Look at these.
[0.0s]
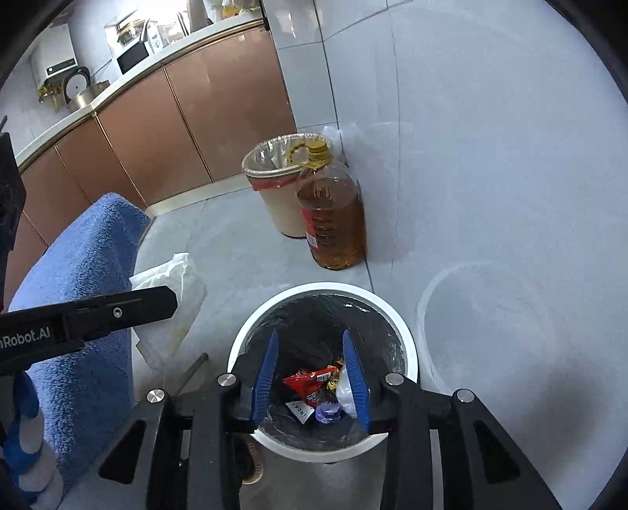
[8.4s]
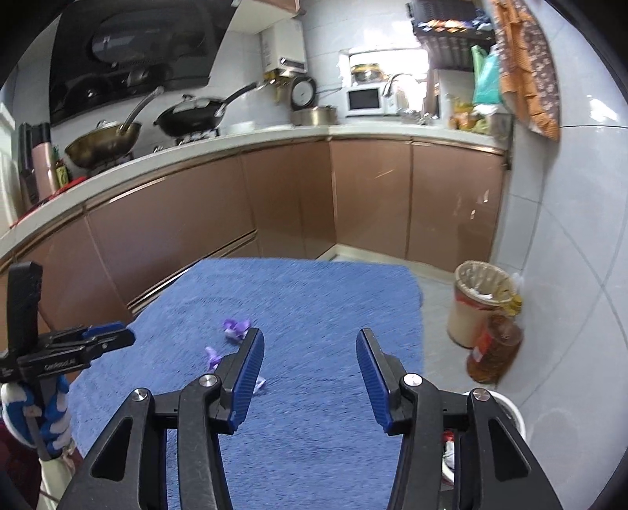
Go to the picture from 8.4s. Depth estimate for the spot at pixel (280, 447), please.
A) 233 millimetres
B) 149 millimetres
A) 233 millimetres
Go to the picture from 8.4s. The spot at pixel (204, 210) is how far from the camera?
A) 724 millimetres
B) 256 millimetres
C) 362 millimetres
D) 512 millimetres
A) 724 millimetres
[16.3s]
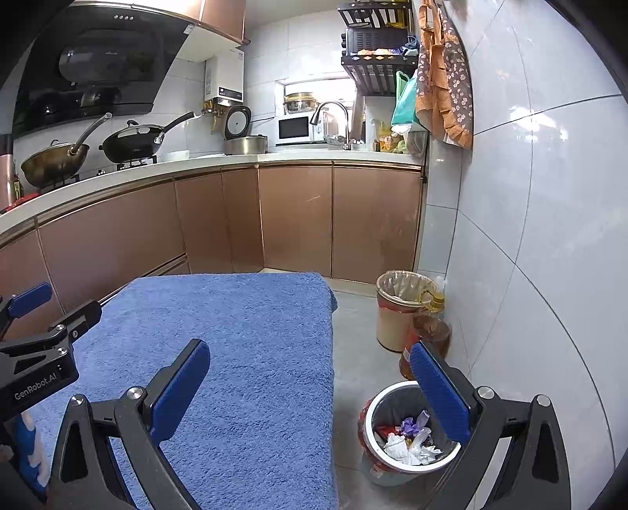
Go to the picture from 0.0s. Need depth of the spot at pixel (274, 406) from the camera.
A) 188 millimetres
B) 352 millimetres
B) 352 millimetres
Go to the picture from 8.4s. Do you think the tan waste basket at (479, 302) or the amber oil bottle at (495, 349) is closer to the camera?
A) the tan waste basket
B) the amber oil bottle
B) the amber oil bottle
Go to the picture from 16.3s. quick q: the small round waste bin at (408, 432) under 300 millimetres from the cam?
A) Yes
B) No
B) No
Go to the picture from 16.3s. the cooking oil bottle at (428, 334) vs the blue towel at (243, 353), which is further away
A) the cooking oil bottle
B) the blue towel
A) the cooking oil bottle
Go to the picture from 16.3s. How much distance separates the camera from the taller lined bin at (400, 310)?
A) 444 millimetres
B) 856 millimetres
B) 856 millimetres
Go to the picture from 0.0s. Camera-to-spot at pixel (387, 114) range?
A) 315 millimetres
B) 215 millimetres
B) 215 millimetres
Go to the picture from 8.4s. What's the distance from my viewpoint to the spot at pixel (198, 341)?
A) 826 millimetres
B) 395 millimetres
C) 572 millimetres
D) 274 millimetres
B) 395 millimetres
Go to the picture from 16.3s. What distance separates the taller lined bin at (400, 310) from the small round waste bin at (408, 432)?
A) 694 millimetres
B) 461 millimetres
B) 461 millimetres
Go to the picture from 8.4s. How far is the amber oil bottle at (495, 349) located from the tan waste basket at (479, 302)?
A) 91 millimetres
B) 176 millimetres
B) 176 millimetres
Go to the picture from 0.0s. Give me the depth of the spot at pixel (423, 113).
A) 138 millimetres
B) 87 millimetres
A) 138 millimetres
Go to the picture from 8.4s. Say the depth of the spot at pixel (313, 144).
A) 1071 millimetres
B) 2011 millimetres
A) 1071 millimetres
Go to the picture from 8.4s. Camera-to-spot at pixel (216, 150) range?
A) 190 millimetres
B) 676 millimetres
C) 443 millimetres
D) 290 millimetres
B) 676 millimetres
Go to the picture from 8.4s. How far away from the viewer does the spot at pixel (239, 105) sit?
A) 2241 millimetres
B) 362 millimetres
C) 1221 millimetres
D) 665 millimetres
C) 1221 millimetres
